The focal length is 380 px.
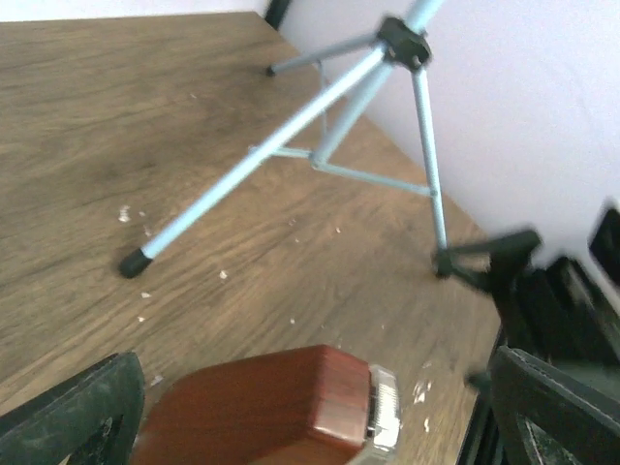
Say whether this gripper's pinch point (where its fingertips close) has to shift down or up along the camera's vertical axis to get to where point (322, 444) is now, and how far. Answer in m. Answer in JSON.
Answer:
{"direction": "down", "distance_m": 0.045}

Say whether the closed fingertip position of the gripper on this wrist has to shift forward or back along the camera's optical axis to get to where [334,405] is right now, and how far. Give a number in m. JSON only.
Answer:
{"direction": "forward", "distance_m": 0.053}

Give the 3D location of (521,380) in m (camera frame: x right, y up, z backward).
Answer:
(0.044, -0.031, -0.080)

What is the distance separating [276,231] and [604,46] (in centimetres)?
53.3

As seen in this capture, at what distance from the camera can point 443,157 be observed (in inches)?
28.47

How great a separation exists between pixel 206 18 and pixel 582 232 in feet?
2.450

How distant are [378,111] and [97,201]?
559mm

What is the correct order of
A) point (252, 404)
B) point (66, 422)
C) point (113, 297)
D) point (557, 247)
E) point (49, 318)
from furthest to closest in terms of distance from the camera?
point (557, 247), point (113, 297), point (49, 318), point (252, 404), point (66, 422)

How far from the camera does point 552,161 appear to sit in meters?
0.628

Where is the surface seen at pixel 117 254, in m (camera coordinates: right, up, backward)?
(-0.179, -0.017, -0.345)

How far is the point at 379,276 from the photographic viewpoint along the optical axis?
0.495 metres

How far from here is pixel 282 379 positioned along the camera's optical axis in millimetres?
173

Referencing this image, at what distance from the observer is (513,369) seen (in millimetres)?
83

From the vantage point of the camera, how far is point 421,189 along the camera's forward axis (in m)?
0.455

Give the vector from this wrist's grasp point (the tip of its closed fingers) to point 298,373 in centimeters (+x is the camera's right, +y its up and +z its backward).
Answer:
(-0.7, -2.6, -7.1)

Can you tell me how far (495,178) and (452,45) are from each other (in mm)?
244

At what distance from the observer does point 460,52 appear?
24.92 inches

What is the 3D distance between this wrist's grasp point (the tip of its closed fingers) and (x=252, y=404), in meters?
0.101

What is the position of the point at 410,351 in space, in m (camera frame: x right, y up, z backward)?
(0.114, -0.137, -0.449)

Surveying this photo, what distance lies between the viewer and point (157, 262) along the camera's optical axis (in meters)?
0.359

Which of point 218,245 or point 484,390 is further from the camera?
point 218,245

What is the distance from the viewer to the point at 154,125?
1.487 ft

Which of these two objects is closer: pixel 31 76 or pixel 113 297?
pixel 113 297

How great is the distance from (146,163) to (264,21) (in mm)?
479

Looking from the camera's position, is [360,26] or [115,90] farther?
[360,26]

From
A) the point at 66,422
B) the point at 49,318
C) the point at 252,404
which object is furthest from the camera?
the point at 49,318
